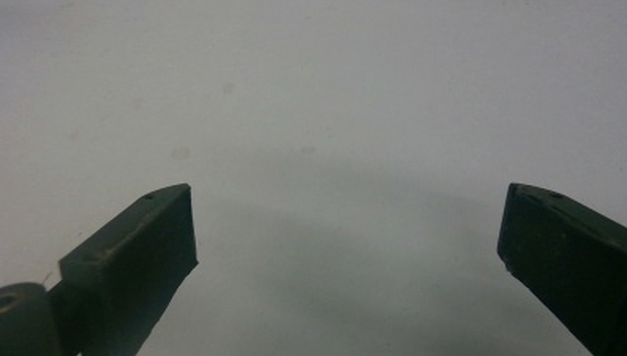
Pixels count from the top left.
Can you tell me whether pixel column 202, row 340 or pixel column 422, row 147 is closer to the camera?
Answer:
pixel column 202, row 340
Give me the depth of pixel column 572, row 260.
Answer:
7.2 centimetres
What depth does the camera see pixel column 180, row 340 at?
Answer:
11.7 centimetres
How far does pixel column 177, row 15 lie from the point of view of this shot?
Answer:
22.6 centimetres
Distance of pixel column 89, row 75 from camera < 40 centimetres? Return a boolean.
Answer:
true
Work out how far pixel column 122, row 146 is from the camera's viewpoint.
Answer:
16.7 centimetres
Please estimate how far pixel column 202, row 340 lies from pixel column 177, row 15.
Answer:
20.4 centimetres
